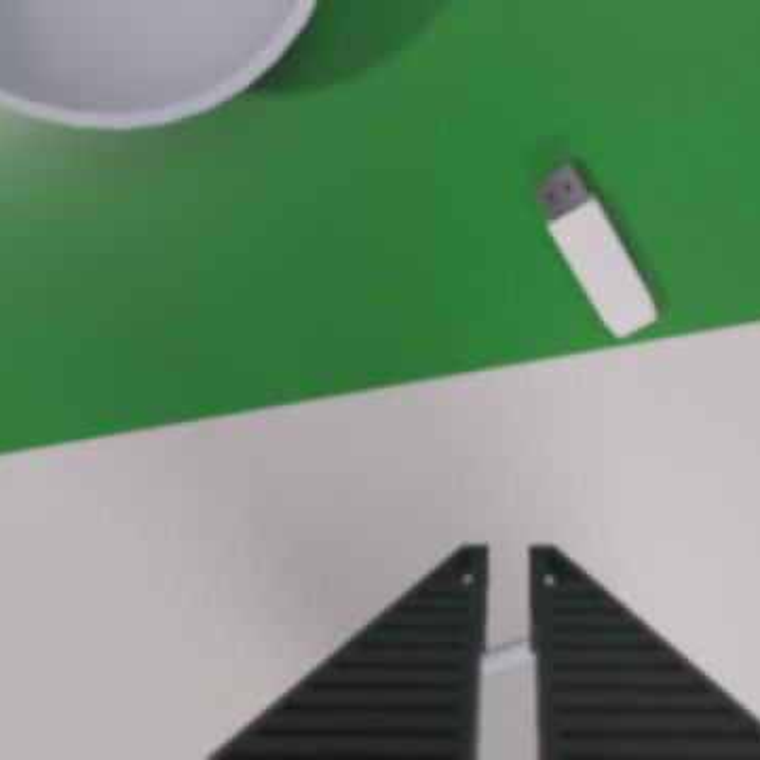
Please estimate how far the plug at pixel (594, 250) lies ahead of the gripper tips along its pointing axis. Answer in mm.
108 millimetres.

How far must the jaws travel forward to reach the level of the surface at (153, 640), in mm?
111 millimetres.

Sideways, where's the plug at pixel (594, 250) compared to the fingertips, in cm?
Right: 2.3 centimetres.

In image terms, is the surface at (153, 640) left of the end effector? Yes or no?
Yes.

